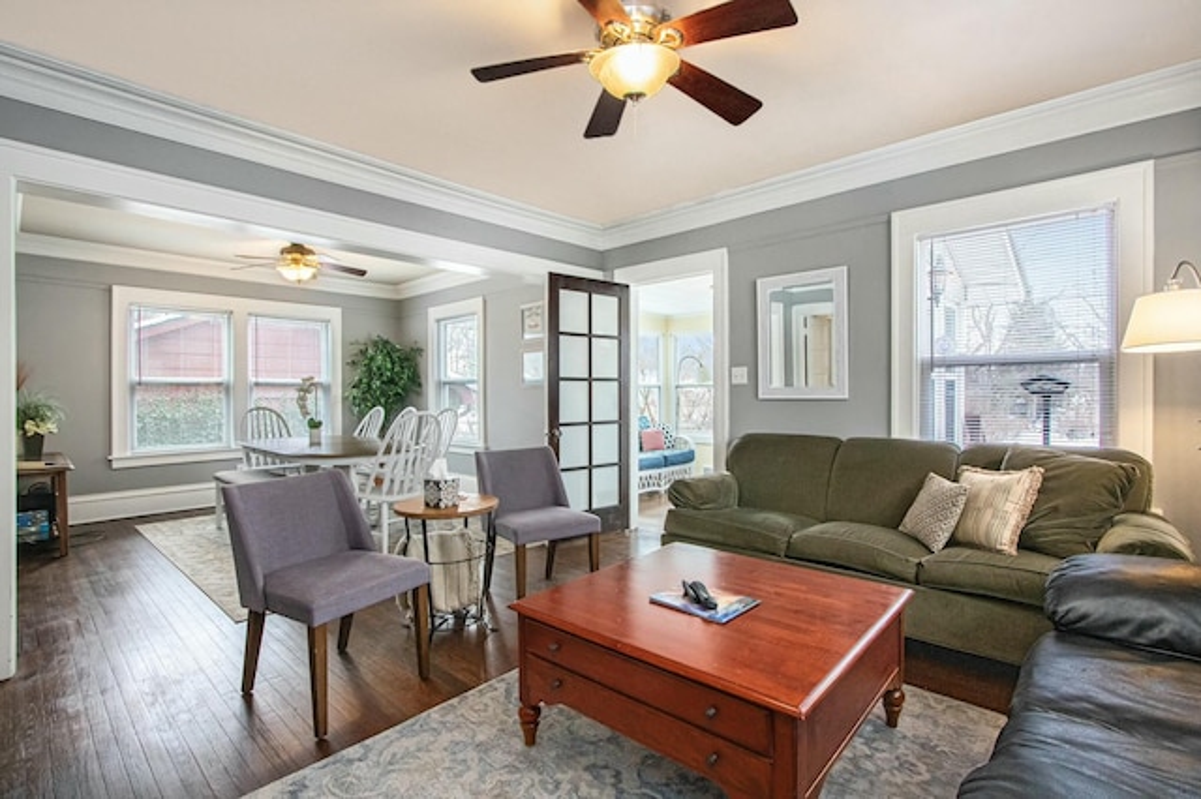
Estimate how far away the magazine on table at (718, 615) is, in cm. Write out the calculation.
Edge pixels: (650, 595), (755, 607)
Actual size: about 34.6 cm
Apparent size = sqrt((755 - 650)^2 + (607 - 595)^2) = 106 px
Focal length: about 590 px
Distance from the camera = focal length * actual size / apparent size = 590 * 34.6 / 106 = 192.6 cm
